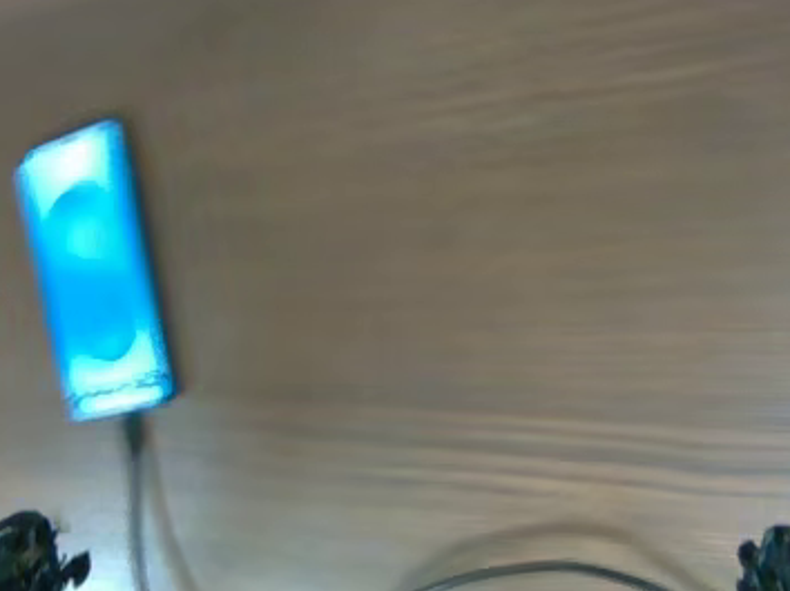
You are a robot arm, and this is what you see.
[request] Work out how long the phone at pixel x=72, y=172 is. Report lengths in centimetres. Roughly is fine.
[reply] Around 16 centimetres, longest side.
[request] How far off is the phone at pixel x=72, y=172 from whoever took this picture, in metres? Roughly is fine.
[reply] Maybe 0.41 metres.
